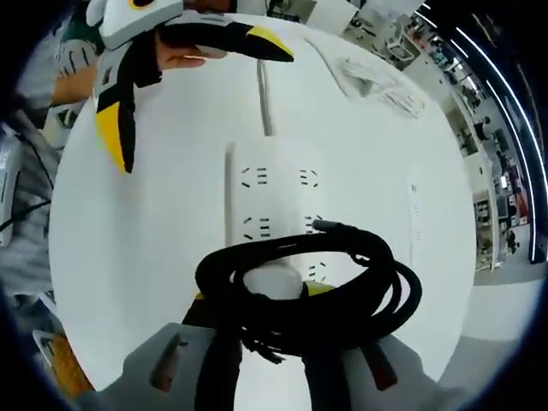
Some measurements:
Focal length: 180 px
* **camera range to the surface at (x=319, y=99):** 24.1 cm.
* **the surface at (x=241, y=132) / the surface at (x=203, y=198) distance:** 9.0 cm.
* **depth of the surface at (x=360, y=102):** 26.6 cm.
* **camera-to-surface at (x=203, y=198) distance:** 17.8 cm.
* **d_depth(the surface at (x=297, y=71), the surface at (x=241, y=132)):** 4.5 cm.
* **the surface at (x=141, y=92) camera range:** 18.4 cm.
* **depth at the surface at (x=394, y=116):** 29.0 cm.
